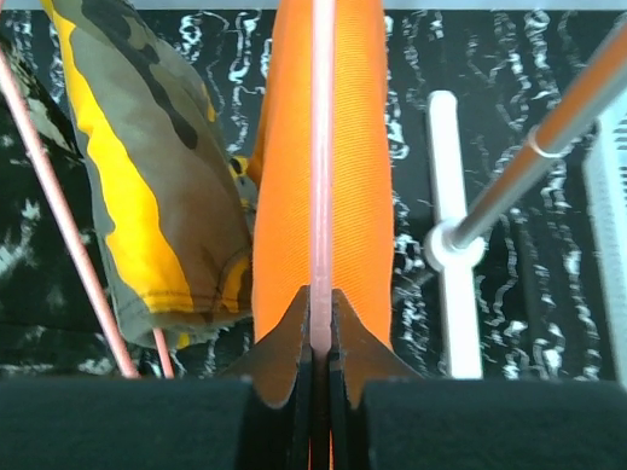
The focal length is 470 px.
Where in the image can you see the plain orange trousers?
(360, 140)

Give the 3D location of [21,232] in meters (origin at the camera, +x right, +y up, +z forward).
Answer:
(-0.208, 0.002, 0.341)

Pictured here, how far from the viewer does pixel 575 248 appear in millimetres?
519

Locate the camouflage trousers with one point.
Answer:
(150, 187)

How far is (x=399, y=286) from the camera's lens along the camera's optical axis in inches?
20.05

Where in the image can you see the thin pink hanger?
(324,127)

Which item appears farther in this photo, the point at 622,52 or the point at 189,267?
the point at 189,267

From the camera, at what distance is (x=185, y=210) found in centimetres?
29.6

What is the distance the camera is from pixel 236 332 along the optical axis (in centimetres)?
49.8

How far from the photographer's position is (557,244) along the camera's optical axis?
52.0 centimetres

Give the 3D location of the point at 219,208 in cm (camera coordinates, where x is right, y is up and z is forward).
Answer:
(-6.8, 1.9, 34.5)

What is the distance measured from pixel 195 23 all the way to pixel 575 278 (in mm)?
556

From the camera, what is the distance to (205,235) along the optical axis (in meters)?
0.321

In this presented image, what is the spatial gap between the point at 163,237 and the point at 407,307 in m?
0.307

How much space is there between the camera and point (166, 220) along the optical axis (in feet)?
0.906

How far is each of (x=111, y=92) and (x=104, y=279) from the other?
185 millimetres

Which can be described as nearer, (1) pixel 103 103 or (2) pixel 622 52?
(2) pixel 622 52

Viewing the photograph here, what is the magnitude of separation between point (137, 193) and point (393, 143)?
35.8cm

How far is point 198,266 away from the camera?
0.300m

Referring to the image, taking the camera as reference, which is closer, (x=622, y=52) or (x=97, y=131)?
(x=622, y=52)
